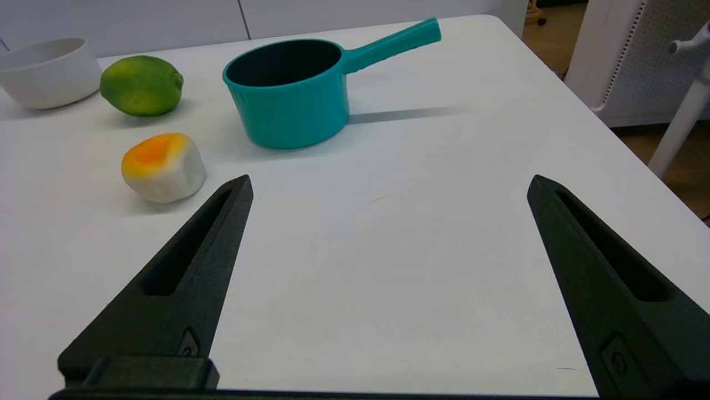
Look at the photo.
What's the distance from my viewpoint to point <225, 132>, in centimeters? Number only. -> 38.3
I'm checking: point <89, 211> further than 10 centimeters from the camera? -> Yep.
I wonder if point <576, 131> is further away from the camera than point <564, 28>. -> Nope.
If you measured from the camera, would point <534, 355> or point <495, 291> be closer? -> point <534, 355>
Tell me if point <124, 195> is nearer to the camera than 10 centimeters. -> Nope.
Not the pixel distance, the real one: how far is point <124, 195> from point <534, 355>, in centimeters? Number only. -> 33.0
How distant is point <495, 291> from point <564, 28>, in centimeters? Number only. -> 307.8
